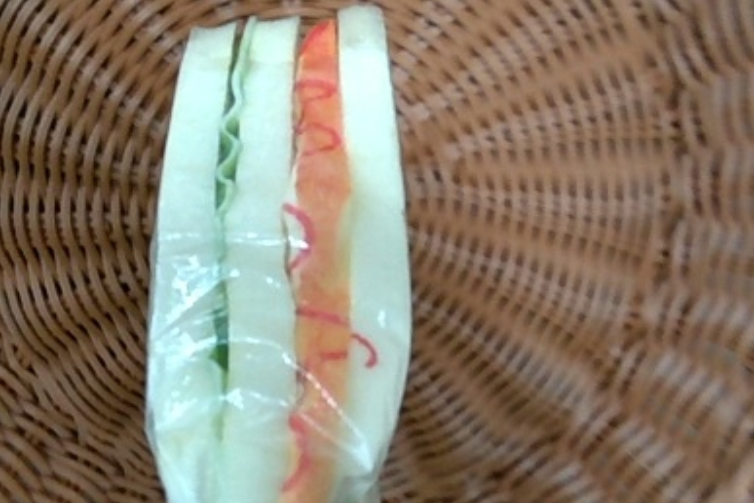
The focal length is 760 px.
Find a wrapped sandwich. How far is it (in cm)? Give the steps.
Location: (273, 365)
Edges: (149, 361), (408, 361)
Apparent span = 408 − 149 = 259 px
Actual span ≈ 5.0 cm
Depth = focal length × actual span ÷ apparent span = 760 × 5.0 ÷ 259 = 14.7 cm
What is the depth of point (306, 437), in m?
0.138
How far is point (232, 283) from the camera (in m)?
0.149
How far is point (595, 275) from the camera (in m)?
0.227
